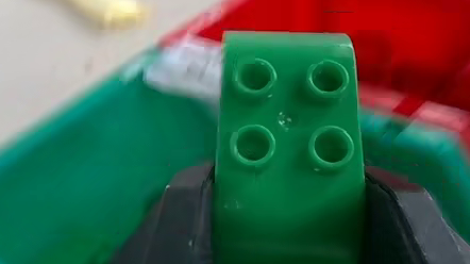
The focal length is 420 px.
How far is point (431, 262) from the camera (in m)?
0.06
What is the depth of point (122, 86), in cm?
17.8
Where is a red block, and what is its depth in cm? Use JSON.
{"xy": [459, 58], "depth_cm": 22.6}
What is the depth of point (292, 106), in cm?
8.9
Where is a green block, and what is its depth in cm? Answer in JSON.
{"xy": [289, 165], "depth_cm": 8.5}
